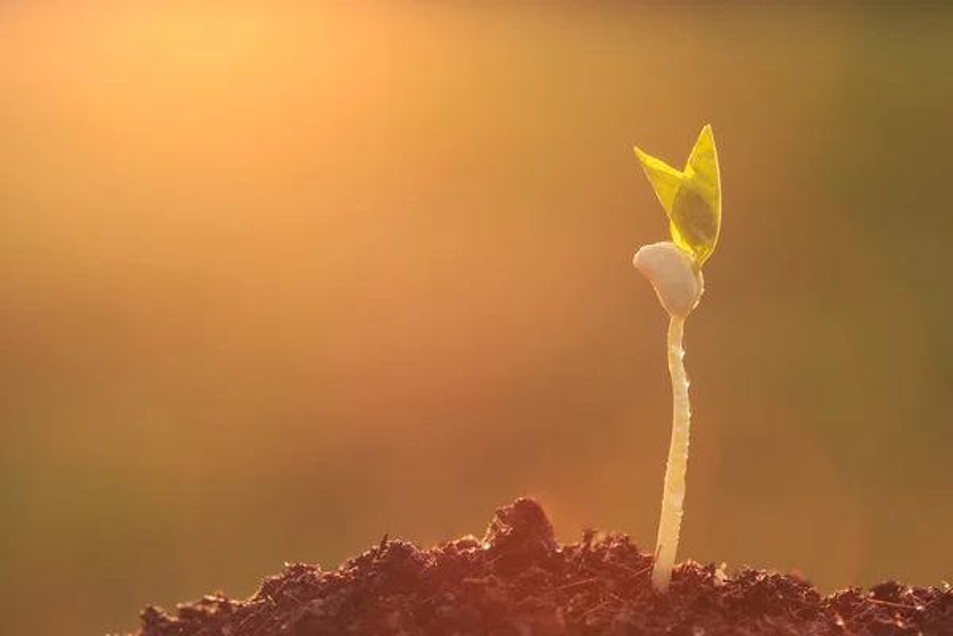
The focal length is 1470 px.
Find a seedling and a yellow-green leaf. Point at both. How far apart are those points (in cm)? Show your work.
Seedling: pixel (680, 301), depth ≈ 24.4 cm
Yellow-green leaf: pixel (690, 196), depth ≈ 24.9 cm
Gap across the image ≈ 1.8 cm
Depth gap = 24.9 − 24.4 = 0.5 cm
Straight-line distance = √(gap across the image² + depth gap²) = √(1.8² + 0.5²) = 1.9 cm
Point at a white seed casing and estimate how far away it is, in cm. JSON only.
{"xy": [671, 277], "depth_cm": 24.2}
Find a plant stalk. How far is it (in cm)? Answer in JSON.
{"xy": [674, 463], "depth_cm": 25.2}
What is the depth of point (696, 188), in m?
0.25
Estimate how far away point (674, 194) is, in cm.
24.9
